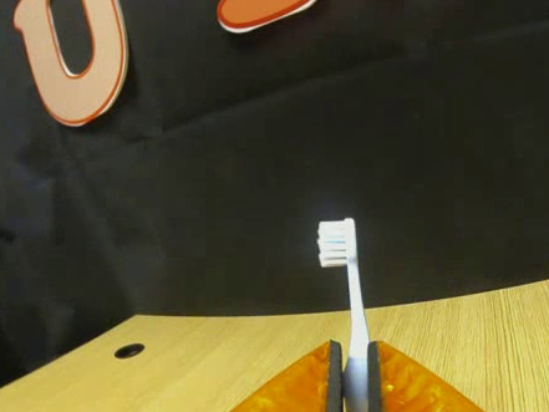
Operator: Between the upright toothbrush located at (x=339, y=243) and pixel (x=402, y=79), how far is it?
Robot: ~0.263 m
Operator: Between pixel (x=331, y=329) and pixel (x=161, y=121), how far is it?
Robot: ~0.379 m
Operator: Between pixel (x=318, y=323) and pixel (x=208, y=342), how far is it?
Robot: ~0.167 m
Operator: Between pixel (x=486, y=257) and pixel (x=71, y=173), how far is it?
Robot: ~0.651 m
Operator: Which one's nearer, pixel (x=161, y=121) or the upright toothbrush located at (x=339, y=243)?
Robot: The upright toothbrush located at (x=339, y=243)
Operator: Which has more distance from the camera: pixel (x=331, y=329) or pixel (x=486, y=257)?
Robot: Pixel (x=331, y=329)
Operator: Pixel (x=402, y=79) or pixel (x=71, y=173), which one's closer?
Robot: Pixel (x=402, y=79)
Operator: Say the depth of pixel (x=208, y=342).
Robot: ~0.557 m
